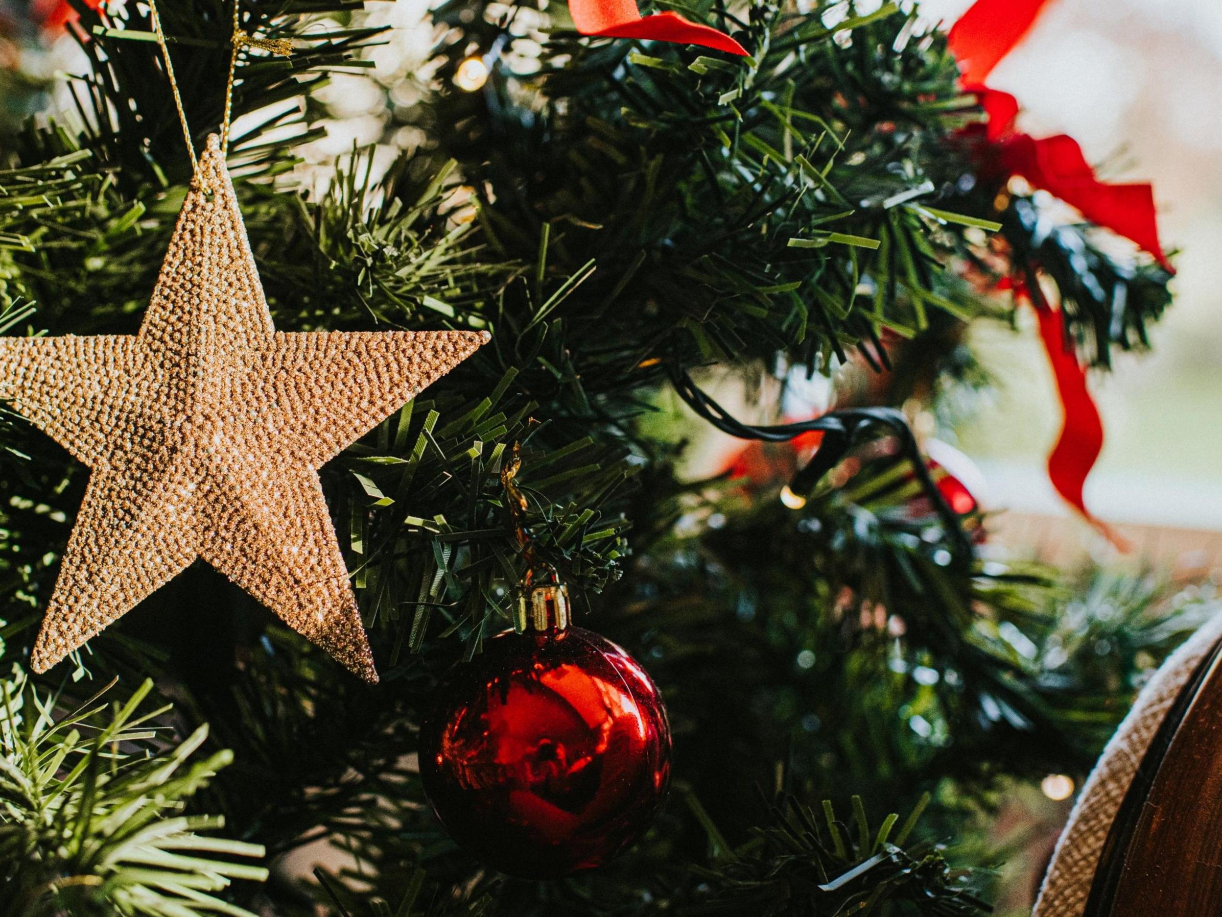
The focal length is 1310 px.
Which one is deeper in the image, the point at (528, 481) or the black light wire? Tell me briefly.
Answer:
Farther: the black light wire
Which one is deeper in the image, the gold hanging string seen at (172, 76) or the red ribbon seen at (1065, 183)? Tell me briefly.
Answer:
Farther: the red ribbon
Which one is deeper in the image, the point at (896, 58) or the gold glitter star ornament? Tell me briefly.
Answer:
Farther: the point at (896, 58)
what is distance of the dark red bauble seen at (546, 752) to the camera
No need to be exact. Answer in a sentence.
Answer:
It's 29 centimeters away.
i need the depth for the point at (121, 494)
No need to be exact. Answer in a sentence.
Answer:
I'd say 30 centimeters.
How much is the distance from the black light wire seen at (835, 447) to the gold glitter star ornament seen at (209, 438)? No need to be exact. Tell me briefly.
Answer:
Close to 18 centimeters.
Need depth of the point at (226, 257) from the camera. No need to be exact. Tell me briefly.
Answer:
Maybe 32 centimeters.
